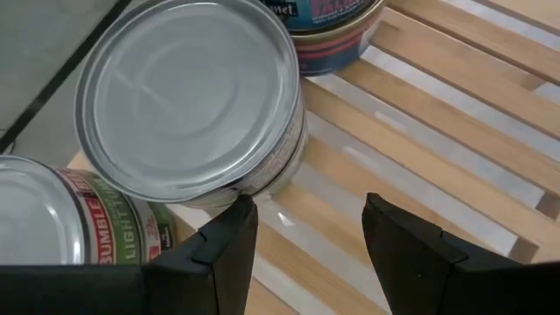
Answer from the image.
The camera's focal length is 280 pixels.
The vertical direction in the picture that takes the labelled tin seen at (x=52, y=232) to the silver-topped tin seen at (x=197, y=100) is up.
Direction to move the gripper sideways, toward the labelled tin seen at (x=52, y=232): left.
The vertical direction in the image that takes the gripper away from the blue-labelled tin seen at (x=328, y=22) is down.
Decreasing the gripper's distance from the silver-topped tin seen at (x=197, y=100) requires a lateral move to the left.
